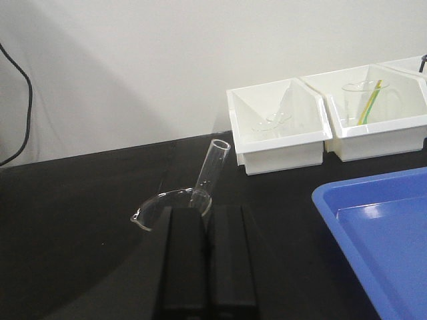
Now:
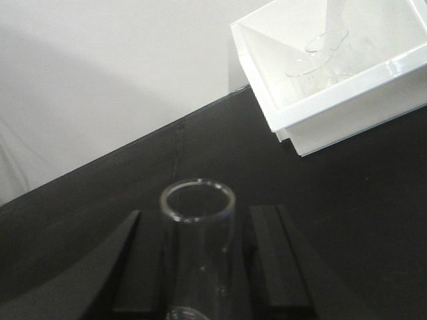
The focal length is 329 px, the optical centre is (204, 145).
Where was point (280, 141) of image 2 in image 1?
[238, 165]
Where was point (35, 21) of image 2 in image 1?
[98, 46]
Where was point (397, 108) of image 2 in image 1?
[304, 162]
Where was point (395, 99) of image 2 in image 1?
[303, 156]
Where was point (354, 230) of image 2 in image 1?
[264, 208]
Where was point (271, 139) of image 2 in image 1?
[233, 164]
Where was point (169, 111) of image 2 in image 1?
[167, 133]
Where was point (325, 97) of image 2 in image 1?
[268, 143]
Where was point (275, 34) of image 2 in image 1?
[252, 104]
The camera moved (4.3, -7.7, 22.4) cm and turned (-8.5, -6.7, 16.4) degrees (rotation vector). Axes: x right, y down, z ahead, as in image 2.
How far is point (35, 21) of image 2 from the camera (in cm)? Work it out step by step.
Same point in image 1: (98, 46)
Lens distortion: small
Without the rotation = (98, 46) rotated by (8.5, 6.7, -16.4) degrees = (104, 25)
Disparity in x = 104 − 35 = 69 px
Pixels from centre = 104 − 204 = -100 px
Depth = (focal length × move right − pixels from centre × move ahead) ÷ disparity = (329 × 4.3 − (-100) × 22.4) ÷ 69 = (1414.7 − (-2240)) ÷ 69 = 3654.7 ÷ 69 = 53.0 cm
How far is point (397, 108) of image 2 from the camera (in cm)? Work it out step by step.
Same point in image 1: (304, 162)
Lens distortion: small
Without the rotation = (304, 162) rotated by (8.5, 6.7, -16.4) degrees = (342, 77)
Disparity in x = 342 − 397 = -55 px
Pixels from centre = 342 − 204 = 138 px
Depth = (focal length × move right − pixels from centre × move ahead) ÷ disparity = (329 × 4.3 − 138 × 22.4) ÷ (-55) = (1414.7 − 3091.2) ÷ (-55) = -1676.5 ÷ (-55) = 30.5 cm
